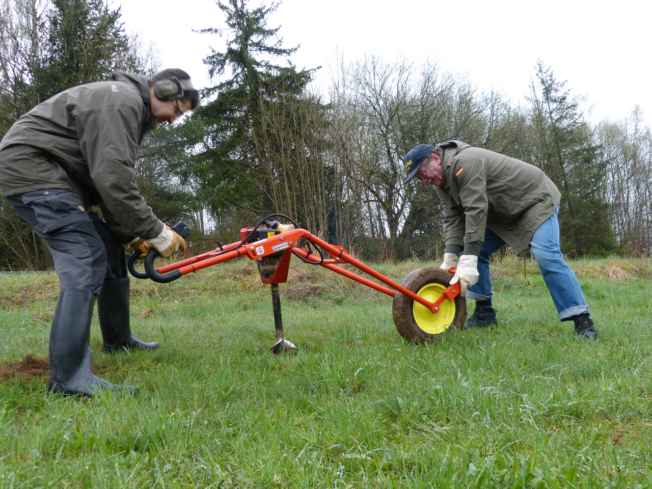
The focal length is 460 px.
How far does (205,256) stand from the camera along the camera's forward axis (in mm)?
3773

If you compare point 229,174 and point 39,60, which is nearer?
point 39,60

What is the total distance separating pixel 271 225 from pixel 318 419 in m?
1.94

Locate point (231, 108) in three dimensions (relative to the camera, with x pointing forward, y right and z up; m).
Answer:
(19.67, -4.04, 5.77)

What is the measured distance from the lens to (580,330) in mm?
3977

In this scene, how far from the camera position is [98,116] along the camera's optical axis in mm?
2754

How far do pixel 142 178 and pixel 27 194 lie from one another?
16245 mm

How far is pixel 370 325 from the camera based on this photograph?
5016 mm

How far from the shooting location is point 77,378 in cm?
263

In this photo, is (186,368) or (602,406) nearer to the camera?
(602,406)

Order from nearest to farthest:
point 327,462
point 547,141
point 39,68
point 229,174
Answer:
point 327,462, point 39,68, point 229,174, point 547,141

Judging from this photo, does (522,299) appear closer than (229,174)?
Yes

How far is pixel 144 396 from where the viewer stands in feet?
8.48

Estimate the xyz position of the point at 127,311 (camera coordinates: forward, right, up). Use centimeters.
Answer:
(382, -164, -55)

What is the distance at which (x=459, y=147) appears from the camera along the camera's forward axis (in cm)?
439

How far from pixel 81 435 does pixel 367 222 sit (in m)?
18.0

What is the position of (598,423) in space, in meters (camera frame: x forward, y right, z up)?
(2.11, 1.24, -0.81)

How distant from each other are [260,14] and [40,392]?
21464mm

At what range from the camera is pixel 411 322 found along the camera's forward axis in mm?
3980

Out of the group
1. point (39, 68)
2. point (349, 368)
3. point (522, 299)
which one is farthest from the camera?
point (39, 68)

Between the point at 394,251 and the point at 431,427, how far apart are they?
16723 millimetres

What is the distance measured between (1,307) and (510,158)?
295 inches

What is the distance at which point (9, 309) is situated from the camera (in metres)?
7.18
